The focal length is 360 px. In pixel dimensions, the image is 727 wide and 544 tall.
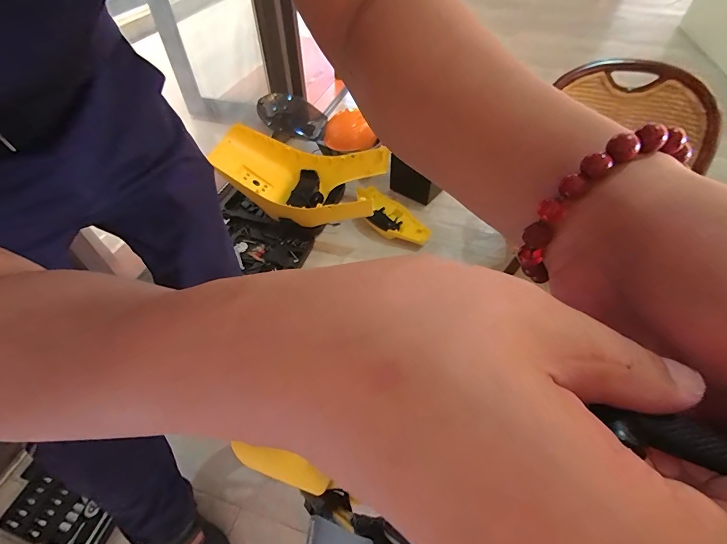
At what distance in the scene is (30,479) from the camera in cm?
86.5

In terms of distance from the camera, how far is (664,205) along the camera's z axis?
114 millimetres

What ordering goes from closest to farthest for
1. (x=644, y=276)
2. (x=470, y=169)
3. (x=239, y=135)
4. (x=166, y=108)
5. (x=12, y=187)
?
1. (x=644, y=276)
2. (x=470, y=169)
3. (x=12, y=187)
4. (x=166, y=108)
5. (x=239, y=135)

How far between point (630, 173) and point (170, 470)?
0.878 m

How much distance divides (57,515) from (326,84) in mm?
2439

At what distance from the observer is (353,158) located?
135.9cm

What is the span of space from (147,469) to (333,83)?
2313 millimetres

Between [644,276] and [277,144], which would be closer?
[644,276]

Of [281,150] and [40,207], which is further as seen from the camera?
[281,150]

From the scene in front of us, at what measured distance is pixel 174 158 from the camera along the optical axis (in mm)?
498

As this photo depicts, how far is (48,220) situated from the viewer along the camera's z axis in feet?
1.336

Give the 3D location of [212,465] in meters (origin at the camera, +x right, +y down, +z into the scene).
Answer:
(-0.372, 0.475, 0.873)

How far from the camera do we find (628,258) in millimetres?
117

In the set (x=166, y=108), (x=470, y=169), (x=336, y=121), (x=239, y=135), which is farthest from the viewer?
(x=336, y=121)

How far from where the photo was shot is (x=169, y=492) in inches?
27.23

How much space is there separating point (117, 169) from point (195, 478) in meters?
0.743

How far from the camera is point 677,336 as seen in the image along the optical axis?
0.106m

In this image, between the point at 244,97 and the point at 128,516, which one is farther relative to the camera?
the point at 244,97

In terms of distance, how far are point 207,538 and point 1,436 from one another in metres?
0.787

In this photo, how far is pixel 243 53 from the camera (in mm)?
1399

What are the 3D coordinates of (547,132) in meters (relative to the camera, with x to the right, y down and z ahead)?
(0.078, -0.060, 0.152)

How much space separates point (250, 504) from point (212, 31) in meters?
1.479

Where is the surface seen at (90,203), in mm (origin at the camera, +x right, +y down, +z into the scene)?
(-340, -85, 442)
